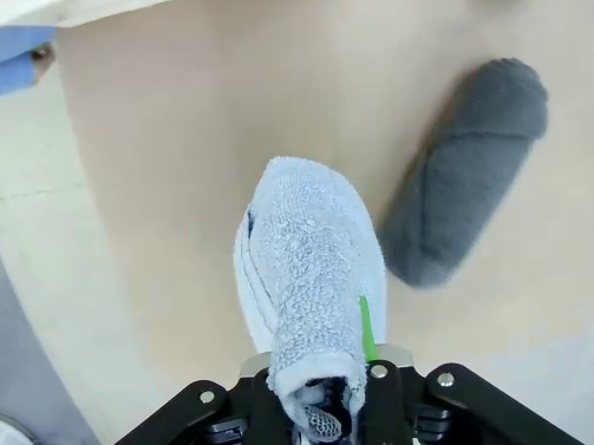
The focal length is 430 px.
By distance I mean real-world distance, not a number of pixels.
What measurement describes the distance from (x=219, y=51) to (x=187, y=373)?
38.4 cm

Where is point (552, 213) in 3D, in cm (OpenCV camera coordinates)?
(27.8, -0.8, 40.9)

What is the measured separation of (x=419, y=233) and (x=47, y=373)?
82.31 inches

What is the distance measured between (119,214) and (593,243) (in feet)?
1.760

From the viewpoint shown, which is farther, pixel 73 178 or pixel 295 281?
pixel 73 178

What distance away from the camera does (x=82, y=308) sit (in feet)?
5.092

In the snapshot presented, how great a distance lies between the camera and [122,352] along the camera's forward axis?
1648 mm

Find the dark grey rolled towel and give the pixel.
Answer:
[465,185]

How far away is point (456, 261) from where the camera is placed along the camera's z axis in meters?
0.347

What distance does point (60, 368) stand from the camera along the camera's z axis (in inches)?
68.23

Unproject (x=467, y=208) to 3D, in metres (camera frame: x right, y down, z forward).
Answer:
(0.137, -0.011, 0.326)

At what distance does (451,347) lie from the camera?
0.491 metres

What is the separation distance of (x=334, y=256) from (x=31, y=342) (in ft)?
6.771

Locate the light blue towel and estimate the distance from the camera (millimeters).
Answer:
(312, 262), 140 millimeters

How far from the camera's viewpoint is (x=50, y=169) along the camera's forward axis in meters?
1.294

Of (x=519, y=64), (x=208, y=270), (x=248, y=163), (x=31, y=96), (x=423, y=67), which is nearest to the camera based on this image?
(x=519, y=64)

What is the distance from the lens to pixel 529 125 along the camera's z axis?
0.294 metres

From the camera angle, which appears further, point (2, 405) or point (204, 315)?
point (2, 405)

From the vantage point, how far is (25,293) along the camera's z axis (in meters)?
1.539
